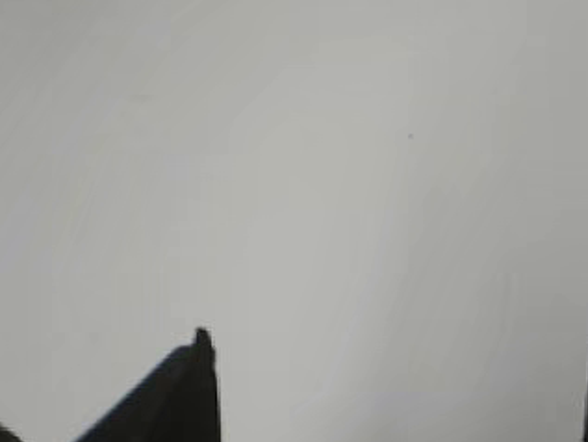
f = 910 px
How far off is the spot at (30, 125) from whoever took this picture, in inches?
16 in
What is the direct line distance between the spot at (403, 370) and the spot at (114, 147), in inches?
6 in
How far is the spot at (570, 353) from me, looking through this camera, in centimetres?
34 cm
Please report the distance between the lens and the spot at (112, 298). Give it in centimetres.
37 cm
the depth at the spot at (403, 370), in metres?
0.35 m
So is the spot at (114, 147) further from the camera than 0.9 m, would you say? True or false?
false
